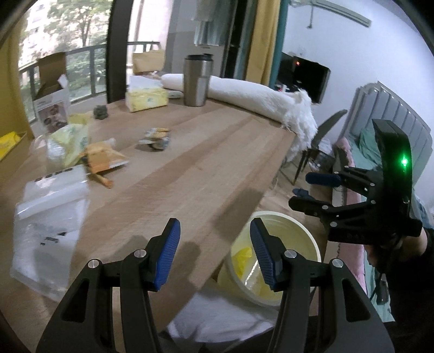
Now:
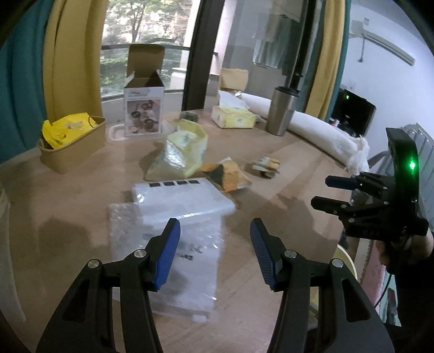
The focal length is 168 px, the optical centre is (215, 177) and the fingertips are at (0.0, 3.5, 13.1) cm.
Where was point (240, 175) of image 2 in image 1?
[109, 153]
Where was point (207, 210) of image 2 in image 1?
[59, 193]
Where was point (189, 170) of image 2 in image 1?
[68, 160]
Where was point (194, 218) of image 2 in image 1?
[49, 204]
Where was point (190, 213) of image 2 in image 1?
[43, 200]
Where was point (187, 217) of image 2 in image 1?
[41, 204]
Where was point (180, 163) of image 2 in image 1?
[60, 156]
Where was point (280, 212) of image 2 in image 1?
[160, 185]
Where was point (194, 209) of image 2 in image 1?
[48, 195]
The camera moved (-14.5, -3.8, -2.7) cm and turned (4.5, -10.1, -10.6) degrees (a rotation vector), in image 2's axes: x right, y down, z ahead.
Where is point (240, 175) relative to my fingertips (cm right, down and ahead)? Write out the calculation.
Match in image 1: (109, 153)
Lens distortion: too large to triangulate
Estimated depth ≈ 25.8 cm
Right of the camera ≈ 4.0 cm
Down from the camera ≈ -0.3 cm
Offset = (right, down, depth) - fingertips = (4.0, -0.3, 25.8) - (0.0, 3.5, 13.1) = (4.0, -3.8, 12.7) cm
Would the fingertips close on that exact spot? no
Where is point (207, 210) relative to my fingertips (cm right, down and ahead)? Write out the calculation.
Match in image 1: (59, 193)
Lens distortion: too large to triangulate
Estimated depth ≈ 18.6 cm
Right of the camera = (x - centre x) × depth / focal length = (207 - 215) × 18.6 / 168 = -0.9 cm
Down from the camera = (y - centre y) × depth / focal length = (210 - 177) × 18.6 / 168 = 3.7 cm
Offset = (right, down, depth) - fingertips = (-0.9, 3.7, 18.6) - (0.0, 3.5, 13.1) = (-0.9, 0.2, 5.5) cm
Would the fingertips close on that exact spot? no
